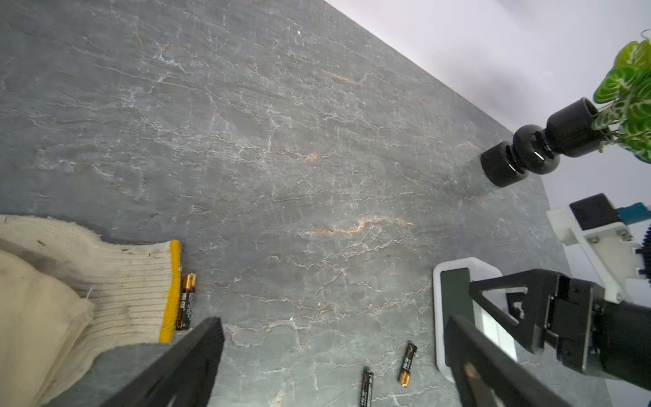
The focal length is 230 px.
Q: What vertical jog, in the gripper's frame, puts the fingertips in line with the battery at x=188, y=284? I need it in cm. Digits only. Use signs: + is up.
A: -6.8
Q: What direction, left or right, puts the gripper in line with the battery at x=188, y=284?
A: left
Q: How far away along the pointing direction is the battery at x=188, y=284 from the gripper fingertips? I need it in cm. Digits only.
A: 8.9
